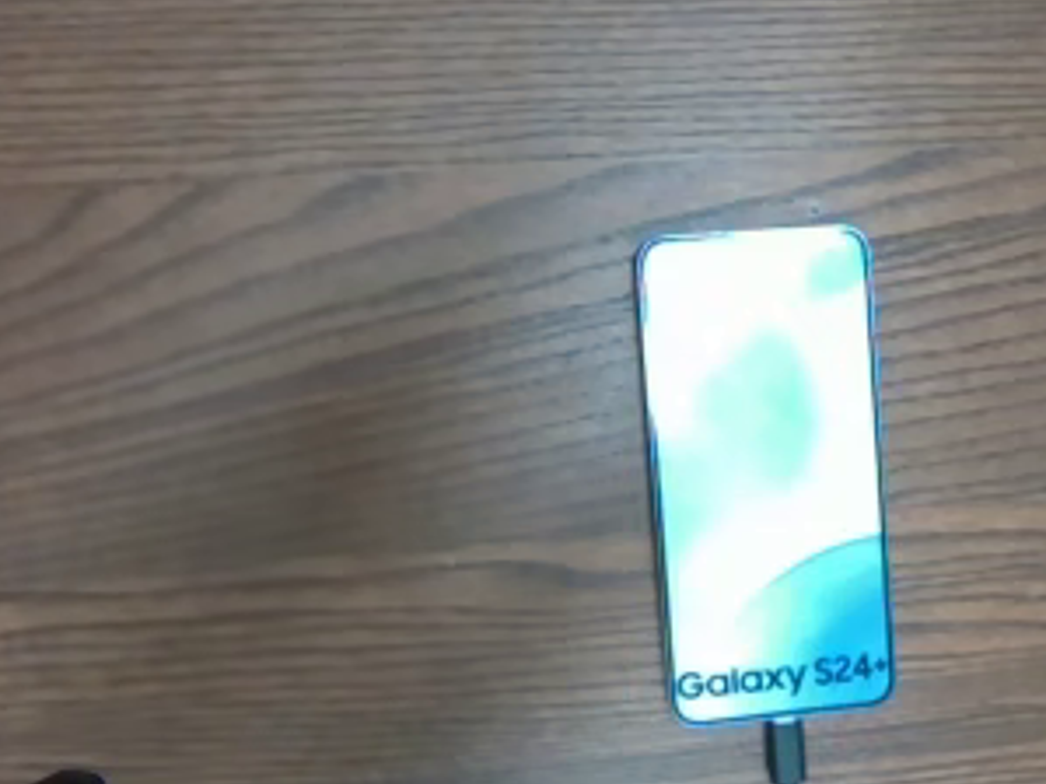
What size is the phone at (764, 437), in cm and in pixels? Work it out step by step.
Real size ≈ 15.7 cm
Edges: (750, 233), (783, 715)
Size in the image = √((783 - 750)² + (715 - 233)²) = 483 px
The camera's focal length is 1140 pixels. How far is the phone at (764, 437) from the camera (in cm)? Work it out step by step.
Distance from the camera = focal length · real size / size in the image = 1140 · 15.7 / 483 = 37.1 cm
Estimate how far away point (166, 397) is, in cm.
35.0
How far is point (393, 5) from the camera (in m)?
0.354
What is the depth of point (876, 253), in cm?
38.0
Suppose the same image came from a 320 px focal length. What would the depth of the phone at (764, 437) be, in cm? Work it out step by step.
Distance from the camera = focal length · real size / size in the image = 320 · 15.7 / 483 = 10.4 cm
